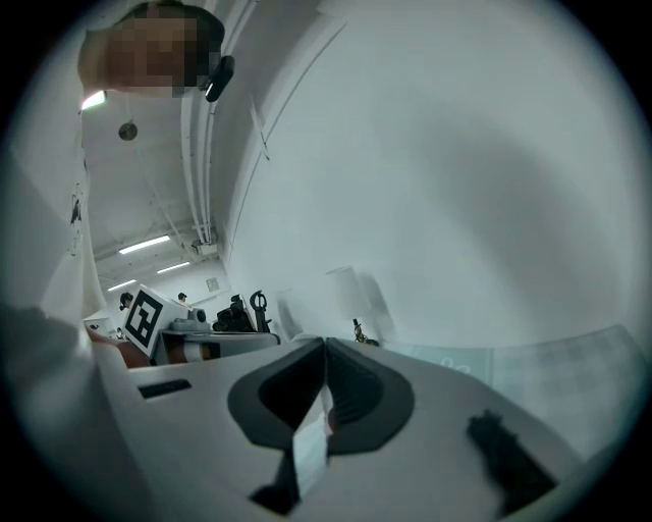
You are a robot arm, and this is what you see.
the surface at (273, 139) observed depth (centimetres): 84.6
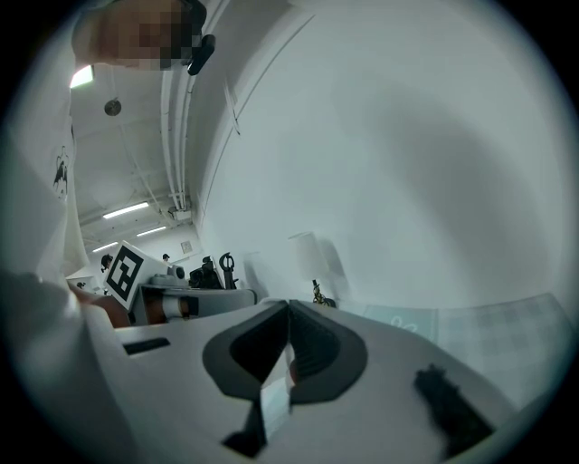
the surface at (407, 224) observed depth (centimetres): 35.3
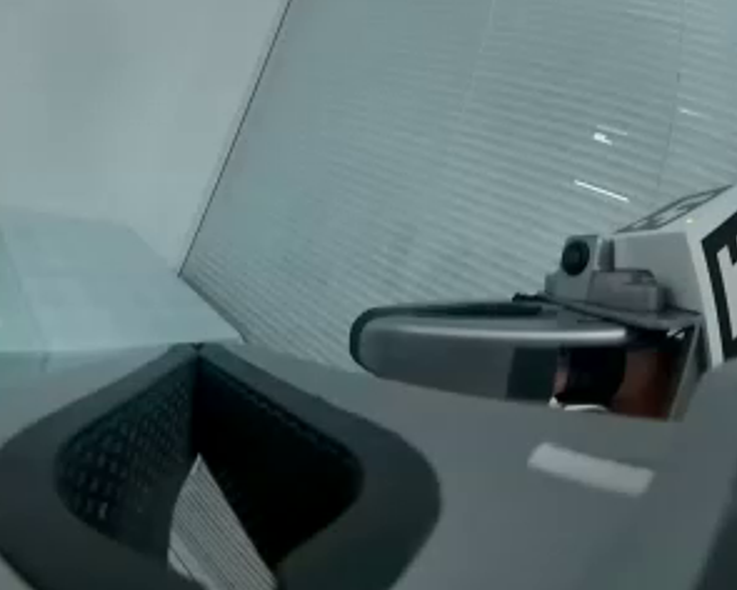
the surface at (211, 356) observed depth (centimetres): 9.9
